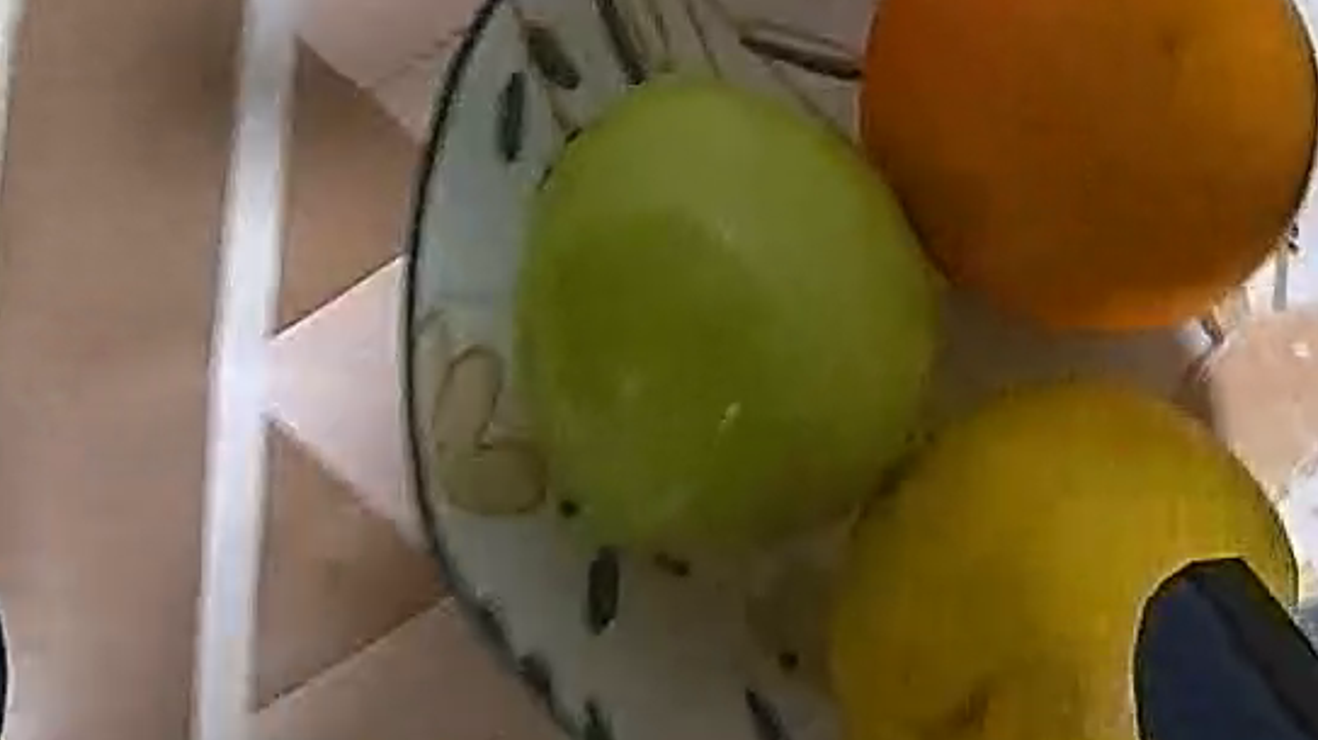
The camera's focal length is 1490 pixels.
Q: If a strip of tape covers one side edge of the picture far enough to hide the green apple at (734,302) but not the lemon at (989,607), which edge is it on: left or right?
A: left
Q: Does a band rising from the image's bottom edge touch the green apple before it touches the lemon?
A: no
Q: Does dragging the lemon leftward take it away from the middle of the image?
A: no
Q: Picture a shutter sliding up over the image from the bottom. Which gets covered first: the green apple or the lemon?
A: the lemon
